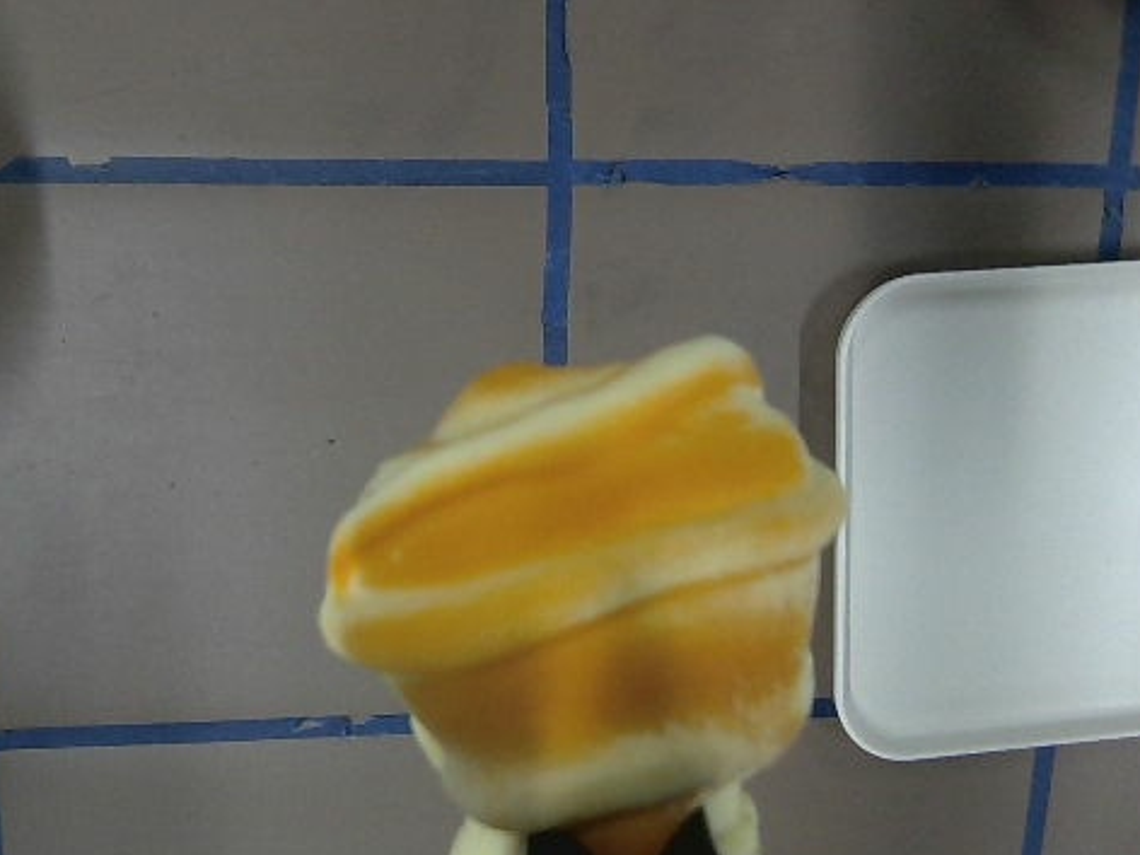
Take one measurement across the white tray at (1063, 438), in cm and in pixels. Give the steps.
Actual span ~ 22.2 cm
Opposite edges: (1063, 269), (1063, 740)
Apparent span = 740 - 269 = 471 px
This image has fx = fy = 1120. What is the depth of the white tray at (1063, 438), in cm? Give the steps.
Distance from the camera = focal length * actual span / apparent span = 1120 * 22.2 / 471 = 52.8 cm
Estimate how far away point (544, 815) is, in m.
0.14
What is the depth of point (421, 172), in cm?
44.1
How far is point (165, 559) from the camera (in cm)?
46.5
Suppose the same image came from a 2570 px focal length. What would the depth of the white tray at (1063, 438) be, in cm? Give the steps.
Distance from the camera = focal length * actual span / apparent span = 2570 * 22.2 / 471 = 121.1 cm
